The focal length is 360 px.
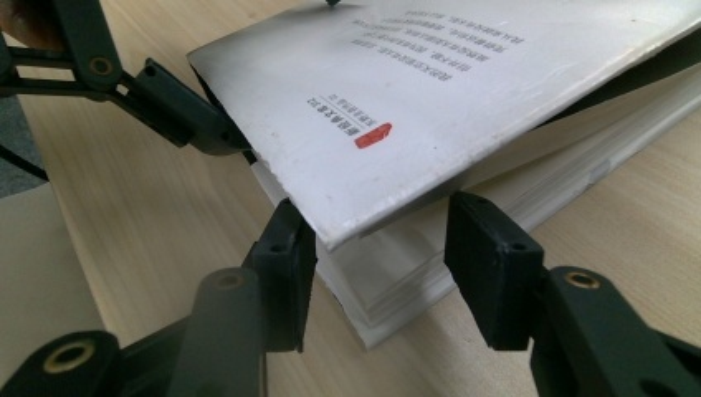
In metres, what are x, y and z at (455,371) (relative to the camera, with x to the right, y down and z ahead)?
(0.036, 0.058, 0.121)

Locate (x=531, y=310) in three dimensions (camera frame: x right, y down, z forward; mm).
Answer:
(36, 22, 71)

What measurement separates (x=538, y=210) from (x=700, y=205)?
0.06 m

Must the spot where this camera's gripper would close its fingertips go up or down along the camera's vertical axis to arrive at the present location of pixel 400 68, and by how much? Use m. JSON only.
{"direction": "up", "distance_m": 0.042}

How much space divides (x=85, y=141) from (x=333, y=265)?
0.16 metres

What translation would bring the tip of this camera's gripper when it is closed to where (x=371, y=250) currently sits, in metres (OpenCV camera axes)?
(0.000, 0.012, 0.032)

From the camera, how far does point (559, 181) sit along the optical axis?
156mm

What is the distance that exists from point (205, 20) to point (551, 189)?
23.9 centimetres

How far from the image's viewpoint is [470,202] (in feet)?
0.29

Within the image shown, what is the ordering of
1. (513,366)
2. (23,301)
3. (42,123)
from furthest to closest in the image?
(23,301)
(42,123)
(513,366)

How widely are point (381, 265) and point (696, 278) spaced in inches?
4.53

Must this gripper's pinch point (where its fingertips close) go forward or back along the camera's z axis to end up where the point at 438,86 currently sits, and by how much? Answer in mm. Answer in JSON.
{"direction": "back", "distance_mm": 28}

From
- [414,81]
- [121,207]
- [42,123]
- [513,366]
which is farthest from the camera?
[42,123]

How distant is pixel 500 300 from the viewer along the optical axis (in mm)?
71

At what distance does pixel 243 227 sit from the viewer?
15.6 centimetres

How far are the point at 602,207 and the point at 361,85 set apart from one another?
12.1 centimetres

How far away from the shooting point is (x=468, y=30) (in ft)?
0.32

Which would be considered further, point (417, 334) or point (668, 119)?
point (668, 119)

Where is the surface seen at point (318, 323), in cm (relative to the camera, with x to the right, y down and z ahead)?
(-1.1, 4.6, 13.2)

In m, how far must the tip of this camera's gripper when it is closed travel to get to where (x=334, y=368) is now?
0.05

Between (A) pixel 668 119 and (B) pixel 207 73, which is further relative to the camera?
(A) pixel 668 119

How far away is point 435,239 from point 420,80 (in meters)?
0.07

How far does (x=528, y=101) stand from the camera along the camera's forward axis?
0.246 ft

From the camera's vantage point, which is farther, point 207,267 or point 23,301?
point 23,301

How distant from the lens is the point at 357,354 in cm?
12.5

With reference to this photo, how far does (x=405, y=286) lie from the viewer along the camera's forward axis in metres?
0.14

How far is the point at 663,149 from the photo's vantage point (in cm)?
16.1
